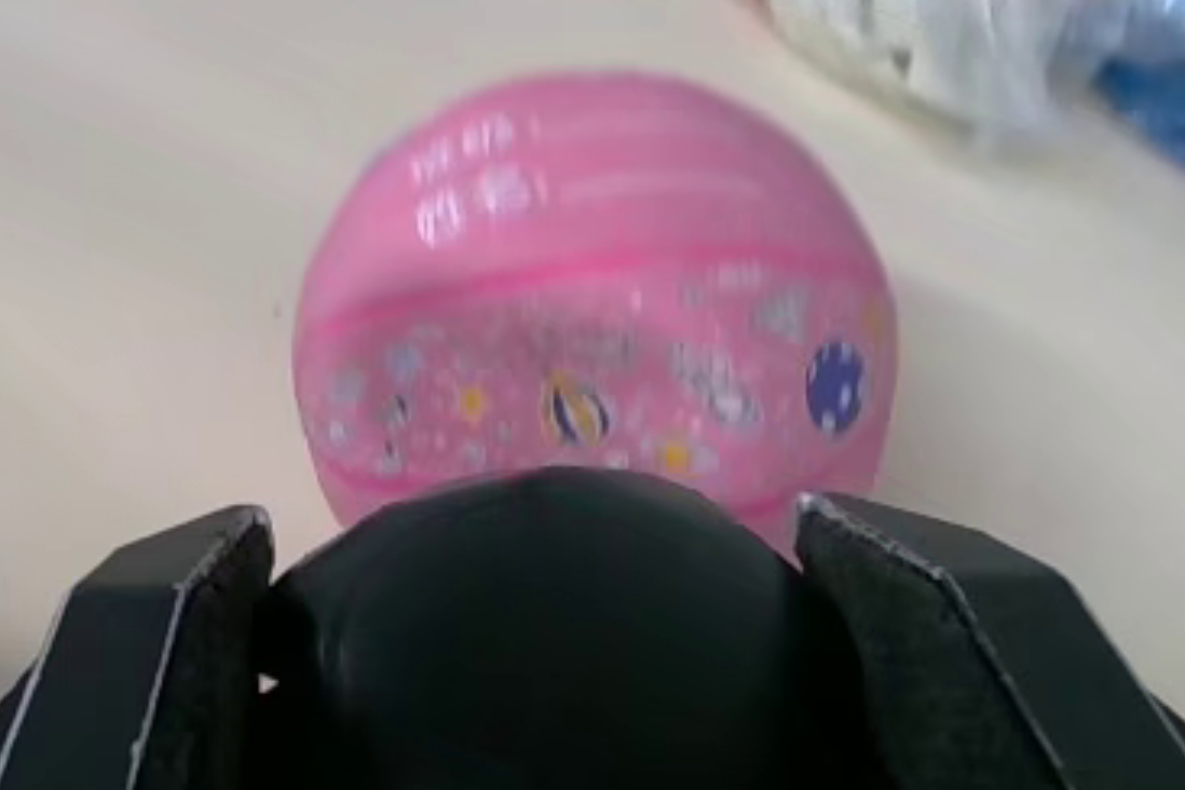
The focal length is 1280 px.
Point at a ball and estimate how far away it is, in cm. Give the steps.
Position in the image: (597, 270)
Endpoints: (301, 286), (896, 321)
Size in pixels = √((896 - 301)² + (321 - 286)²) = 596 px
True size ≈ 15.6 cm
Distance = focal length × true size / size in pixels = 1280 × 15.6 / 596 = 33.5 cm
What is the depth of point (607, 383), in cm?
31.5
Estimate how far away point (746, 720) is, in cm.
7.8
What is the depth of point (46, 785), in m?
0.06
